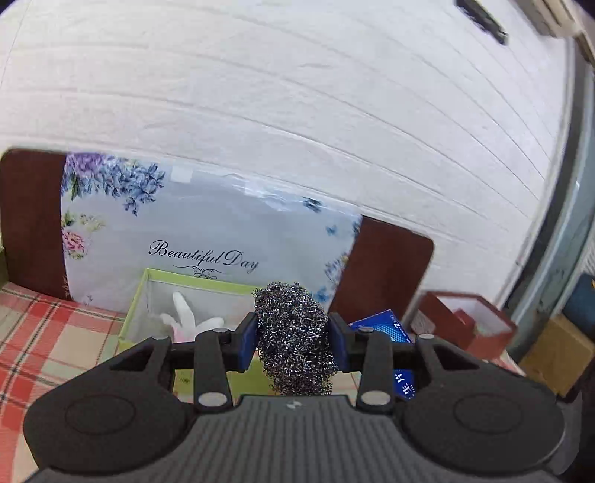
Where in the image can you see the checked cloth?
[45,334]

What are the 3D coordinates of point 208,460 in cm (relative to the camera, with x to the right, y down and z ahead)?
(-1.6, 4.0, 4.0)

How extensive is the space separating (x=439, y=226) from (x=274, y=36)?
19.13 inches

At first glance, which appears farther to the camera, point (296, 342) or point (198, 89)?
point (198, 89)

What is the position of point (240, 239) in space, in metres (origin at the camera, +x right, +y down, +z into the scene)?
(-0.080, -0.019, 0.409)

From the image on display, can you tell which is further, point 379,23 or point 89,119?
point 379,23

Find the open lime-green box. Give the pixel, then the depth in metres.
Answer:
[149, 297], 0.400 metres

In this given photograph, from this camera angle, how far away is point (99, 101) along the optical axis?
0.916 feet

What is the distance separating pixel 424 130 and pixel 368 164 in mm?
139

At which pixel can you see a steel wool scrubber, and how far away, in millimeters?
[296, 334], 132 millimeters

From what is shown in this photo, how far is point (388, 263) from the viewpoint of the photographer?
514 millimetres

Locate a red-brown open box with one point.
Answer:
[465,320]

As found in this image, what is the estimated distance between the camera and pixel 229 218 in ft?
1.285

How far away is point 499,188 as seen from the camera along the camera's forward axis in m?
0.552

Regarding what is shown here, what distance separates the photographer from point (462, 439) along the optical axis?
39 mm

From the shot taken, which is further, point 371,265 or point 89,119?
point 371,265

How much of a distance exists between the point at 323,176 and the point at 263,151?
0.105 meters

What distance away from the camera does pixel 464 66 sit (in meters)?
0.389

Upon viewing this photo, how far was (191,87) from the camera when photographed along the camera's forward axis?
1.035 ft

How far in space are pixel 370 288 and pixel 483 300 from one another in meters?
0.458

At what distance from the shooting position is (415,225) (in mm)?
520
